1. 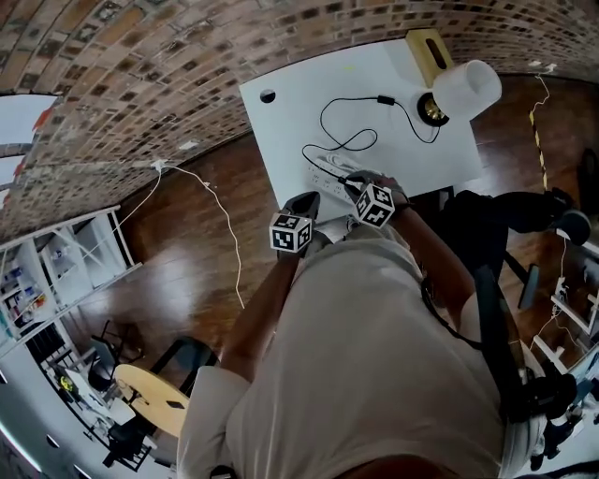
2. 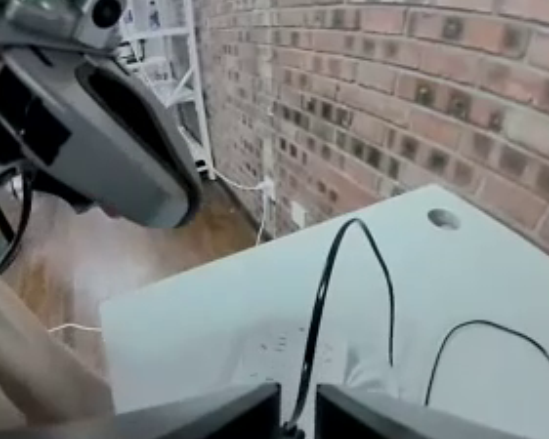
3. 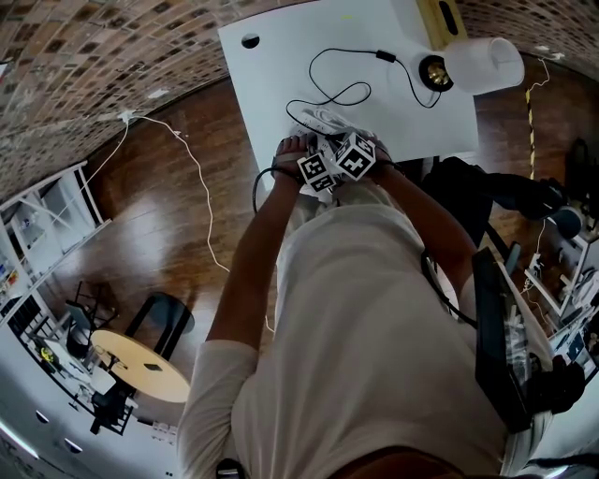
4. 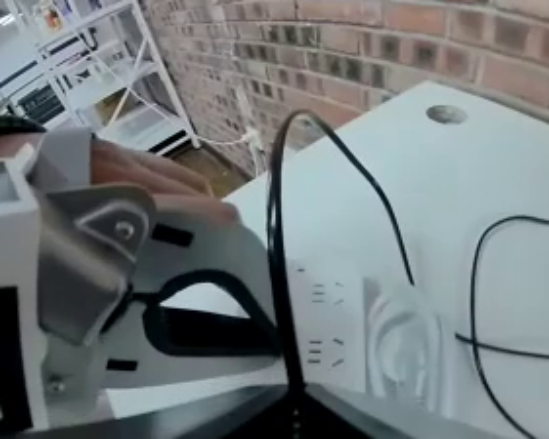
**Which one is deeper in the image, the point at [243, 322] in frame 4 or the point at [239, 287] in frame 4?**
the point at [243, 322] in frame 4

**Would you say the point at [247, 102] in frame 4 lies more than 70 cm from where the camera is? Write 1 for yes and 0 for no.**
1

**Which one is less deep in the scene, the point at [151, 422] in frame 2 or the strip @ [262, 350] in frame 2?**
the point at [151, 422] in frame 2

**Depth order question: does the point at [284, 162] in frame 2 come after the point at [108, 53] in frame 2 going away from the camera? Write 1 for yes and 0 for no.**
1

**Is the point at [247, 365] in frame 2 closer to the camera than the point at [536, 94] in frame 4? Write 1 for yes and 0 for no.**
1

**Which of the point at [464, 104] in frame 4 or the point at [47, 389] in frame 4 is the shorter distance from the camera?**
the point at [47, 389] in frame 4

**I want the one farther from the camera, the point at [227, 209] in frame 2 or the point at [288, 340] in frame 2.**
the point at [227, 209] in frame 2

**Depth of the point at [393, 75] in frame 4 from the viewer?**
50.3 cm

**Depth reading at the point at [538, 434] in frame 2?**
16.6 cm

